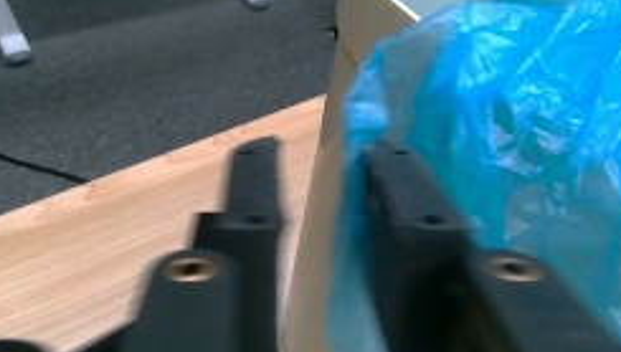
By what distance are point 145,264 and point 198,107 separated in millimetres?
1045

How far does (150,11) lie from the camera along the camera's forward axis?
64.15 inches

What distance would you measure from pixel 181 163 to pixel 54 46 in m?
1.196

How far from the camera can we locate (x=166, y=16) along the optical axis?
5.330ft

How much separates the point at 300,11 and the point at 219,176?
4.672 ft

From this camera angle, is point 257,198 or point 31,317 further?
point 31,317

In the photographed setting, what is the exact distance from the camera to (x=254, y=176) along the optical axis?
0.314 feet

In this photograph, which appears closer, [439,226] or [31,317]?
[439,226]

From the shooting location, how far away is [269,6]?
1.759 meters

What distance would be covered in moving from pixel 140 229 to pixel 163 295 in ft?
1.198

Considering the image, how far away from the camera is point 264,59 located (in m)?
1.577

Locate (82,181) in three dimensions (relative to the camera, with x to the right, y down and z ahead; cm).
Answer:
(-50.6, 1.2, 118.0)

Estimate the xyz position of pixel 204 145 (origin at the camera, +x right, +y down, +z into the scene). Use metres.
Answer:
(-0.095, -0.027, 0.478)

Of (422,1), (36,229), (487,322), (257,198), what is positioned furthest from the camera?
(36,229)

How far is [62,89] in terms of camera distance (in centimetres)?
134.4

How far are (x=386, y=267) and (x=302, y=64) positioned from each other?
5.076 feet

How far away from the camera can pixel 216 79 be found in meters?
1.477

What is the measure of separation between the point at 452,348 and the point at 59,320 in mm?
342

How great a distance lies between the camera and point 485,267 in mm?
72

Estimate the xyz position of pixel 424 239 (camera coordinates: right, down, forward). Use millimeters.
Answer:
(15, 9, 77)

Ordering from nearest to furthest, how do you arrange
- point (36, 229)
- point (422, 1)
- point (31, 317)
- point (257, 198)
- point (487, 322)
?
point (487, 322) < point (257, 198) < point (422, 1) < point (31, 317) < point (36, 229)

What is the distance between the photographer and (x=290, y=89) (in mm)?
1508

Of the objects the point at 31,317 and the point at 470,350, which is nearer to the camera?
the point at 470,350
